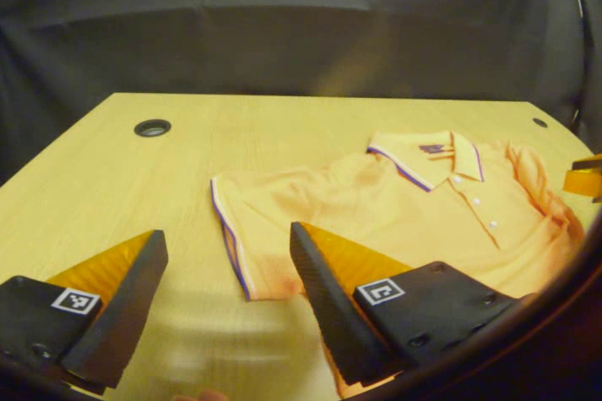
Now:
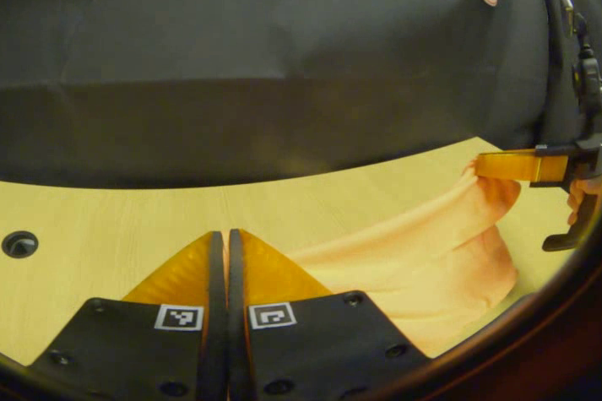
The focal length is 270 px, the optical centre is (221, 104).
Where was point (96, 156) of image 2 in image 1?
[223, 67]
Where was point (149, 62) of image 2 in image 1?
out of view
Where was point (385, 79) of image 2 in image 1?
[441, 26]
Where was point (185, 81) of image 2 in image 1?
[299, 9]
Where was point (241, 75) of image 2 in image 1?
[337, 8]
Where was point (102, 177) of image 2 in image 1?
[223, 86]
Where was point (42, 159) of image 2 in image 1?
[172, 71]
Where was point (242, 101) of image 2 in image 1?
[338, 27]
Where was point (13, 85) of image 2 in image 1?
[158, 10]
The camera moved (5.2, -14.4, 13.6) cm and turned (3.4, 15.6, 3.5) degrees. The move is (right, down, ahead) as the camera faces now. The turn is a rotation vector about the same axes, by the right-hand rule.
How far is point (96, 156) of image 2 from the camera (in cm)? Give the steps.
Same point in image 1: (223, 67)
Lens distortion: too large to triangulate
Depth ~ 39.1 cm
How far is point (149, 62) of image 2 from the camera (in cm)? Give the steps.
Same point in image 1: out of view, so can't triangulate
Depth ~ 35.1 cm
